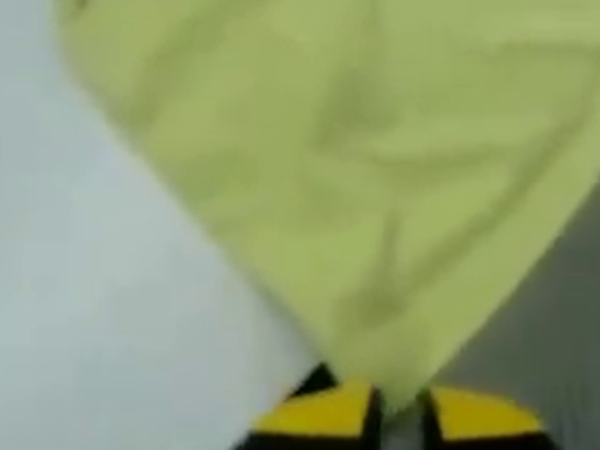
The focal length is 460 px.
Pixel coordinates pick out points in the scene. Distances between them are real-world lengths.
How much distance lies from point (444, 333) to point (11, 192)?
0.577 feet

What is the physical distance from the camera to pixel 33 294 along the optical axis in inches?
6.09

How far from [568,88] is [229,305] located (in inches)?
7.29

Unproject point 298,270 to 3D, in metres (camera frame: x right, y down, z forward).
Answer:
(-0.001, 0.015, 0.153)

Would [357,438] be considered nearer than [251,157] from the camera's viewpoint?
Yes

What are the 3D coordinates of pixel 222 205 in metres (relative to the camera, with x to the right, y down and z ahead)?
(-0.028, -0.007, 0.166)

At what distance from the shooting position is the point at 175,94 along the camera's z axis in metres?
0.174

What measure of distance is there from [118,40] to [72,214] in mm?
74

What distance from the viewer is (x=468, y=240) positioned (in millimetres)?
167

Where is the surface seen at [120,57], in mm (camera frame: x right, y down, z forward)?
(-78, -67, 175)

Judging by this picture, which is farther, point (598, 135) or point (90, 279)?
point (598, 135)

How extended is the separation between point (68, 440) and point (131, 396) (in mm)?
34

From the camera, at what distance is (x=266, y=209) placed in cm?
16.5

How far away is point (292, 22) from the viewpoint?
185mm

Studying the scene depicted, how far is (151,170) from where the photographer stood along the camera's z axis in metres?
0.169

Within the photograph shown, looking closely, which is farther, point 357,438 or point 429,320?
point 429,320

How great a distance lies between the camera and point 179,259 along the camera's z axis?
0.535 ft

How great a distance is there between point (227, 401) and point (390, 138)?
0.380 feet

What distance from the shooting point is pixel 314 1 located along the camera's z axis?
0.618 ft

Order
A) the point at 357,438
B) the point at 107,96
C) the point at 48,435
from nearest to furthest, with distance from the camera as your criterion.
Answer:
the point at 357,438, the point at 48,435, the point at 107,96

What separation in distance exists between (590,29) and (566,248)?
0.135 metres

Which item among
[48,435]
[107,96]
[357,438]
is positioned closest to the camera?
[357,438]

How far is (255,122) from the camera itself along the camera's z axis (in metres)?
0.172
